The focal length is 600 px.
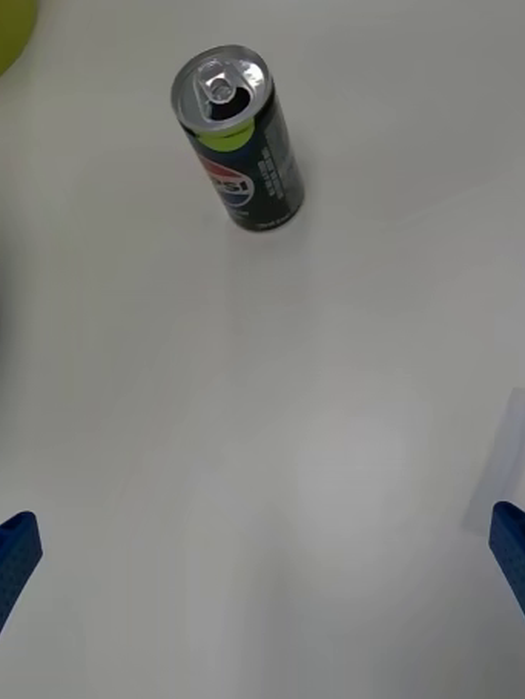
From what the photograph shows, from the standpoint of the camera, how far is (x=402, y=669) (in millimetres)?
296

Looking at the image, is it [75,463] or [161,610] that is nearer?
[161,610]

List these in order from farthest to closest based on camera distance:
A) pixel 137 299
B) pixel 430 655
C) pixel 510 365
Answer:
pixel 137 299
pixel 510 365
pixel 430 655

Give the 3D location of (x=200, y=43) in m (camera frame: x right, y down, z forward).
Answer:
(-0.046, -0.227, 0.448)

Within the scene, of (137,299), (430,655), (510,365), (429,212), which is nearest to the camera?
(430,655)

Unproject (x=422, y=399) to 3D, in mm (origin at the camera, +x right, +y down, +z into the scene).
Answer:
(89, 28, 333)

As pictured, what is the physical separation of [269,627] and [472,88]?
0.349 meters

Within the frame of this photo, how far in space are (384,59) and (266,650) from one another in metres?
0.376

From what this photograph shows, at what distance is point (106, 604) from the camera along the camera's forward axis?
13.39 inches

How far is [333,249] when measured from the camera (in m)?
0.373

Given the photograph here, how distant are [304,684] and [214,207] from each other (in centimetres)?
28.8

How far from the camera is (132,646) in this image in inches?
12.99

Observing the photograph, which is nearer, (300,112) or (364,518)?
(364,518)

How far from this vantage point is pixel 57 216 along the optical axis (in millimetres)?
430

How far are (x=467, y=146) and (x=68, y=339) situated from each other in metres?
0.283

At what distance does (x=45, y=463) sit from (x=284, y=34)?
0.338 meters

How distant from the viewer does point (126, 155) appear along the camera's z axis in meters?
0.432

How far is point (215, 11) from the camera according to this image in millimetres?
454

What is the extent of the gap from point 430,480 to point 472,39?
0.952 feet

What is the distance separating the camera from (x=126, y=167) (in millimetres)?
429

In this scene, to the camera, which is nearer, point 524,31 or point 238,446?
point 238,446

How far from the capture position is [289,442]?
34.4cm

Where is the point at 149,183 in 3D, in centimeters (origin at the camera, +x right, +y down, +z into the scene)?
(-7.8, -11.6, 42.0)
